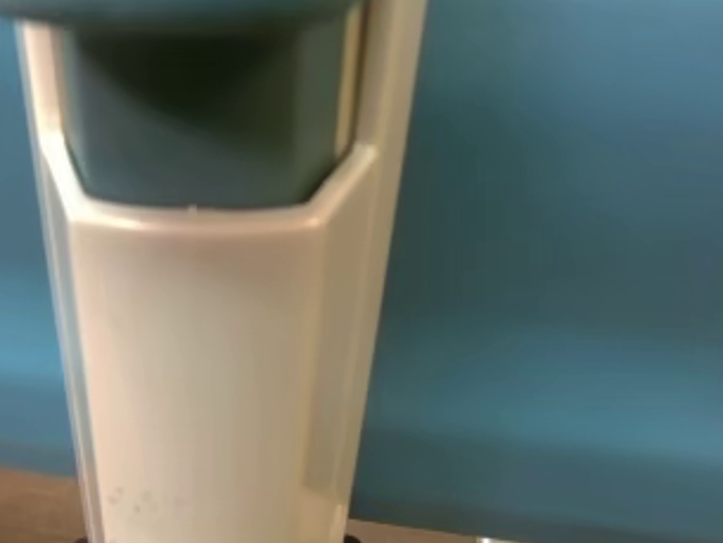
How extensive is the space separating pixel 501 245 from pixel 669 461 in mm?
31

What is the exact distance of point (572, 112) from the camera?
0.070 metres

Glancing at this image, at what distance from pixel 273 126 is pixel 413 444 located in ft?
0.162

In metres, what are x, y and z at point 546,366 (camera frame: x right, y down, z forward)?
(0.018, 0.010, 0.082)

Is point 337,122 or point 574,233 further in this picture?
point 574,233

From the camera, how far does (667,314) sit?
0.078m

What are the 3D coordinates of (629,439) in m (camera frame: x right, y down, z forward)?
(0.027, 0.017, 0.085)

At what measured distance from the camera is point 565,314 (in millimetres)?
79

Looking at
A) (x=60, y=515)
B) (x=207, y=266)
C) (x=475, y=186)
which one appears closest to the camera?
(x=207, y=266)

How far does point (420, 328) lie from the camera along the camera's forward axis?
0.080 meters

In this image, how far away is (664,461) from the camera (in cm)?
8.6

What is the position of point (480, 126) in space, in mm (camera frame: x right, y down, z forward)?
(10, -12, 70)

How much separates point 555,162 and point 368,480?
0.041 meters

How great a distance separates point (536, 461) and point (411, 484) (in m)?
0.014

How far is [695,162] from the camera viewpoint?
72 mm

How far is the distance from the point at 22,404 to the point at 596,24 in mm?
73

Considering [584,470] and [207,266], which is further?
[584,470]

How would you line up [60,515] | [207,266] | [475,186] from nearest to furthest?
[207,266], [475,186], [60,515]

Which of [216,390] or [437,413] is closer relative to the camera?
[216,390]

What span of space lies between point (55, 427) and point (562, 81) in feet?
0.221

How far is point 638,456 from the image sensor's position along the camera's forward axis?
86 mm

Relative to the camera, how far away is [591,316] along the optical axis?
79 mm

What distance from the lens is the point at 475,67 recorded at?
2.67 inches
